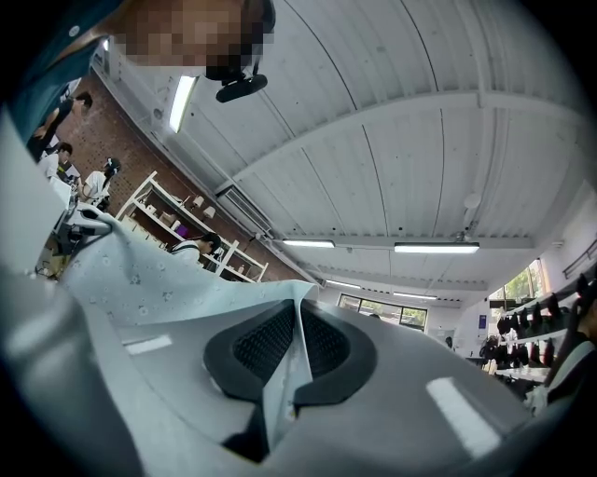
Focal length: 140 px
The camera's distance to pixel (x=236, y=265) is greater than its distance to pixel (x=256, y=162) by 1.67 m.
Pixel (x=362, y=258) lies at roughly 3.13 m from the camera.
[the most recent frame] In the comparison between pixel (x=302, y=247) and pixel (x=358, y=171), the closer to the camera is pixel (x=358, y=171).
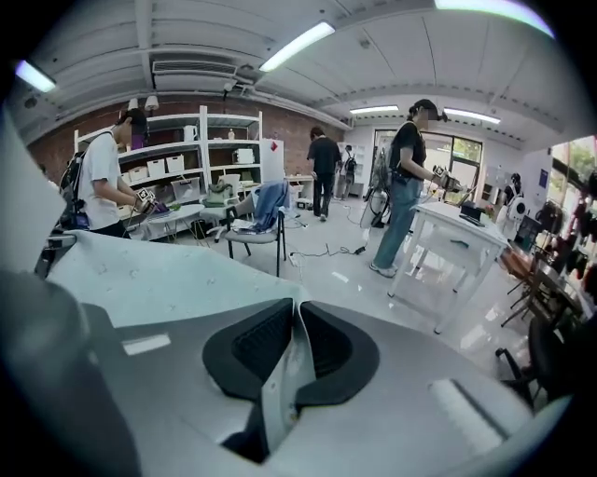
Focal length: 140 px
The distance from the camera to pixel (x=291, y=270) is 1.35 m.
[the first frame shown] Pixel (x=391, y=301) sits 4.35 m from the camera.
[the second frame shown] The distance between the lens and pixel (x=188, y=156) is 1.98 m.
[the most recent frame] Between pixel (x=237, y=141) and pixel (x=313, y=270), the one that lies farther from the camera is pixel (x=237, y=141).
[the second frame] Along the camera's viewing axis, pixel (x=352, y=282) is 1.20 m out.
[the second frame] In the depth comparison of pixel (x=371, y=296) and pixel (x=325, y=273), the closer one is pixel (x=371, y=296).
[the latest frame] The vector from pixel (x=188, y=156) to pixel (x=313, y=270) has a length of 2.83 m.
